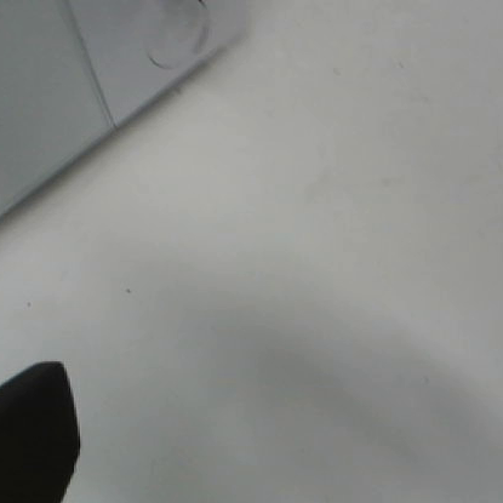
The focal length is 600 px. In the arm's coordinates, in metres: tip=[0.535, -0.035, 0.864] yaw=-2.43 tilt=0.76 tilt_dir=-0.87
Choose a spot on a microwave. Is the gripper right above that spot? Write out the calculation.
Microwave: pixel (32, 79)
Going straight down, the gripper lands at: (298, 471)
Gap right in the picture: about -0.109 m
Gap up in the picture: about 0.140 m
Picture right, in the arm's axes = (cos(yaw), sin(yaw)) = (cos(-2.43), sin(-2.43)) = (-0.757, -0.653)
Picture up, in the arm's axes = (-sin(yaw), cos(yaw)) = (0.653, -0.757)
Move = gap right * picture right + gap up * picture up = -0.109 * (-0.757, -0.653) + 0.140 * (0.653, -0.757) = (0.174, -0.035) m
Goal = tip + move = (0.535, -0.035) + (0.174, -0.035) = (0.709, -0.070) m
Distance to move = sqrt(0.174^2 + (-0.035)^2) = 0.177 m
Lined up (within 0.02 m)? 0.177 >= 0.02, so no
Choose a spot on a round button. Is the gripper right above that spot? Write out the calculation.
Round button: pixel (177, 35)
Going straight down, the gripper lands at: (298, 471)
Gap right in the picture: about -0.063 m
Gap up in the picture: about 0.197 m
Picture right, in the arm's axes = (cos(yaw), sin(yaw)) = (cos(-2.43), sin(-2.43)) = (-0.757, -0.653)
Picture up, in the arm's axes = (-sin(yaw), cos(yaw)) = (0.653, -0.757)
Move = gap right * picture right + gap up * picture up = -0.063 * (-0.757, -0.653) + 0.197 * (0.653, -0.757) = (0.176, -0.108) m
Goal = tip + move = (0.535, -0.035) + (0.176, -0.108) = (0.711, -0.143) m
Distance to move = sqrt(0.176^2 + (-0.108)^2) = 0.206 m
Lined up (within 0.02 m)? 0.206 >= 0.02, so no
